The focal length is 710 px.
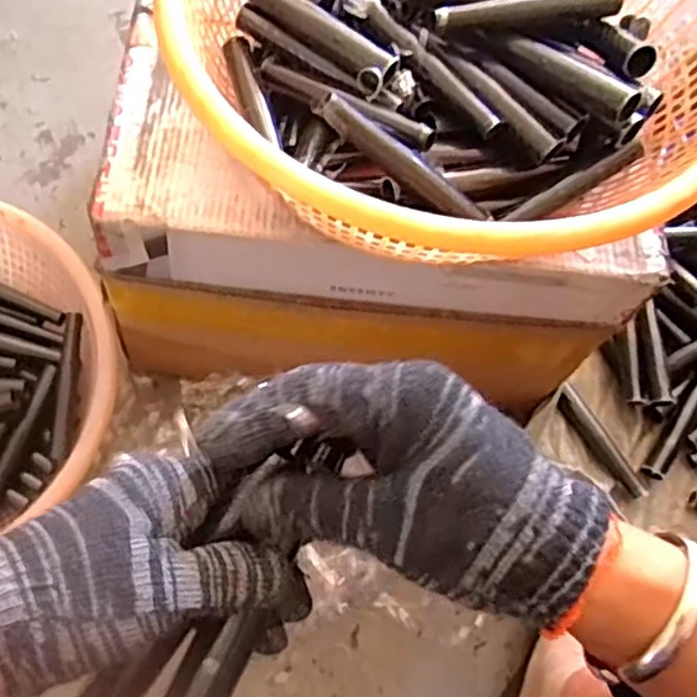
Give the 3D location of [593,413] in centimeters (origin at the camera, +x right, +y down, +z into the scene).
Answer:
(26.9, 7.3, 85.2)

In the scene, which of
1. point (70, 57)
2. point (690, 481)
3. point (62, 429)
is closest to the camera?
point (62, 429)

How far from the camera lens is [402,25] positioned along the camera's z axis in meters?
0.557

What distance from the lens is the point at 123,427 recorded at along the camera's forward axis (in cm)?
72.9

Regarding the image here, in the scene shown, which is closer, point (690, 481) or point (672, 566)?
point (672, 566)

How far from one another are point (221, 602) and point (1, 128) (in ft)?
2.772

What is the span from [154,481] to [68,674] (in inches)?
2.69

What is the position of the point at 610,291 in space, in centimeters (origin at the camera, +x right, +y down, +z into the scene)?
(19.9, -4.5, 59.2)

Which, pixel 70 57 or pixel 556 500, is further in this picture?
pixel 70 57

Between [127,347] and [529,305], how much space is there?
0.407m

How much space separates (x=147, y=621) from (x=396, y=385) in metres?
0.116

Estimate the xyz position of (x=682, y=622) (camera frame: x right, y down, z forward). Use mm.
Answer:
(108, 90, 257)

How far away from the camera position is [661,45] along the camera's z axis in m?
0.591

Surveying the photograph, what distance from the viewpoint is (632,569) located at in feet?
0.820

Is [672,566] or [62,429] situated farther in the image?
[62,429]

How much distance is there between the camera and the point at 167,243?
1.807 feet

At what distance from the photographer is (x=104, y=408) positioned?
651 millimetres

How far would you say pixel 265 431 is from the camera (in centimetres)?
25.6

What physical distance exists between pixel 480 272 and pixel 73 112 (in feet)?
2.055

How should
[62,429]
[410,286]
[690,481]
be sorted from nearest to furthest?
[410,286] < [62,429] < [690,481]

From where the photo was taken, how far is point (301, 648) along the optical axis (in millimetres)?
706

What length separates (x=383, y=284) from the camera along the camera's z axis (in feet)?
1.967

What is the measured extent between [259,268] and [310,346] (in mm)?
130
